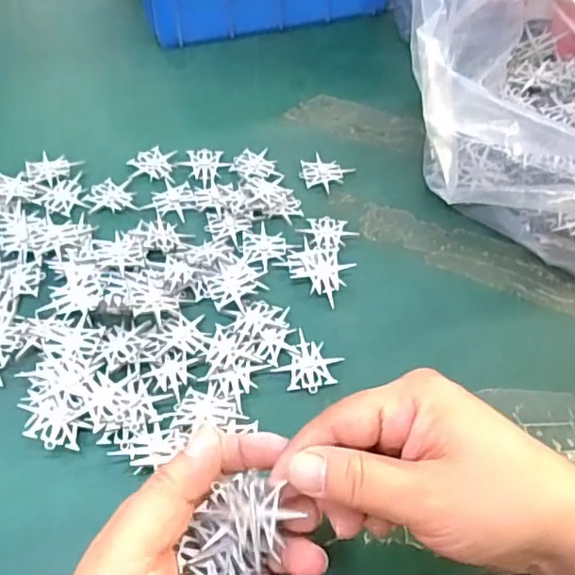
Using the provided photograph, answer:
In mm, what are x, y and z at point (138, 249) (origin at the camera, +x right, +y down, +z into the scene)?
(-96, -24, 371)

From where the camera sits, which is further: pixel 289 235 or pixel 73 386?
pixel 289 235

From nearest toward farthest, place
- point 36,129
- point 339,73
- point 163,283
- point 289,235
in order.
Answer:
point 163,283 < point 289,235 < point 36,129 < point 339,73

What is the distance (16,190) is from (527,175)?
1.143 feet

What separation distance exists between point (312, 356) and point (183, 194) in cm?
15.3

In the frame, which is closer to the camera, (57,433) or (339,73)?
(57,433)

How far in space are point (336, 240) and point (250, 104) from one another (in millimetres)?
161

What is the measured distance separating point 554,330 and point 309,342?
155 millimetres

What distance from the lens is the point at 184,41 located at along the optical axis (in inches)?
19.86

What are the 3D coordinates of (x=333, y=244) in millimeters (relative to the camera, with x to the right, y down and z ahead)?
(30, -29, 386)

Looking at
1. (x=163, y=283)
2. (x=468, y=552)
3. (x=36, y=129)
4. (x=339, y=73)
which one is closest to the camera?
(x=468, y=552)

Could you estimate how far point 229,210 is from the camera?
400 millimetres

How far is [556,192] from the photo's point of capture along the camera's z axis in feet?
1.256

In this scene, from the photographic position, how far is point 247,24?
51.5 cm

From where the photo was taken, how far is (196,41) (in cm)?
51.1

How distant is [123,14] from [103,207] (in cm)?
23.9

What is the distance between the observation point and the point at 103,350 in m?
0.329

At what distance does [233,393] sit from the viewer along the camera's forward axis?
0.321m

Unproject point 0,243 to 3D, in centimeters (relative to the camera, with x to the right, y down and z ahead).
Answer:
(-18.5, -2.8, 37.2)

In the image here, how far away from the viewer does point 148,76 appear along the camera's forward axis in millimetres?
489

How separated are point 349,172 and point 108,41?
10.08 inches

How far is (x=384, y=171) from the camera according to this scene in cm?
43.5

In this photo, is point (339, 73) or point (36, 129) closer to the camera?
point (36, 129)
